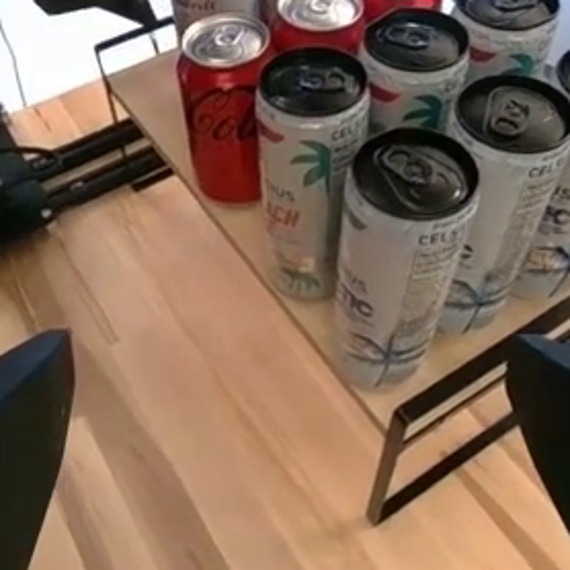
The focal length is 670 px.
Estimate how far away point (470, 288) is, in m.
0.366
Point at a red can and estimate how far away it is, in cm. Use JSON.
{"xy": [224, 39], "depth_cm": 41.1}
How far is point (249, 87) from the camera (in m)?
0.404
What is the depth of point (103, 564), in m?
0.475
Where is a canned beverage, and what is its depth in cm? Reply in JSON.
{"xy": [310, 101], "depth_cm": 32.2}
